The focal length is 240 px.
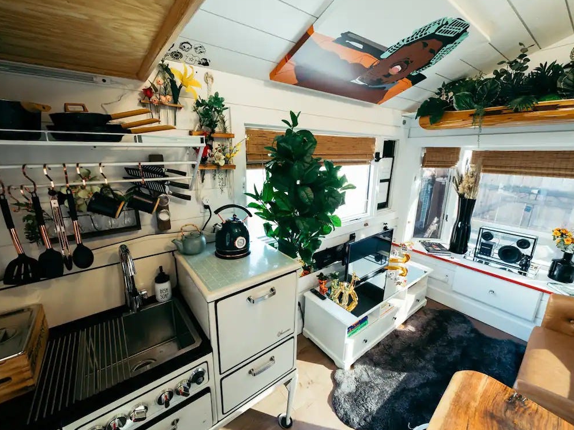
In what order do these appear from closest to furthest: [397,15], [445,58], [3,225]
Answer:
[3,225]
[397,15]
[445,58]

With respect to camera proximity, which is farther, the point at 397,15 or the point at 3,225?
the point at 397,15

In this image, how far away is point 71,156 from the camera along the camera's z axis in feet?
3.63

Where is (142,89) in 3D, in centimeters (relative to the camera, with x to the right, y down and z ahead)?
(-74, -65, 122)

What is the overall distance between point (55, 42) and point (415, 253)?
3468 millimetres

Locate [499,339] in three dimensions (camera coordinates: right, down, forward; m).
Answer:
(2.06, 1.21, 2.30)

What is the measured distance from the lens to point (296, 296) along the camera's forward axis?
1.30m

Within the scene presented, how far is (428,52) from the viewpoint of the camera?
5.47ft

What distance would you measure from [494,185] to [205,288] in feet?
10.7

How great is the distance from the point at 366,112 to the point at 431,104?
0.62m

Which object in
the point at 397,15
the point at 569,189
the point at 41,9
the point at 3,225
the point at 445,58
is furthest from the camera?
the point at 569,189

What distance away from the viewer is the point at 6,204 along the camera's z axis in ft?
2.71

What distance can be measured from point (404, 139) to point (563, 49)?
1.37 m

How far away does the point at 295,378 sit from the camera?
4.72ft

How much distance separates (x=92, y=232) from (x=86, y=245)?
0.08 meters

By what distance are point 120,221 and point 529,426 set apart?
2.08 metres

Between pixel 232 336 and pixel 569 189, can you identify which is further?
pixel 569 189

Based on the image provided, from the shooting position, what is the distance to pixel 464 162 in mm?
2757

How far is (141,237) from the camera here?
132 cm

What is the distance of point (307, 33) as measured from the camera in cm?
130

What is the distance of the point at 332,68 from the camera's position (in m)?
1.64

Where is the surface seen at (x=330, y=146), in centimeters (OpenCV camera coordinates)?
(42, -66, 224)

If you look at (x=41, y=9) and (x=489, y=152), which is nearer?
(x=41, y=9)
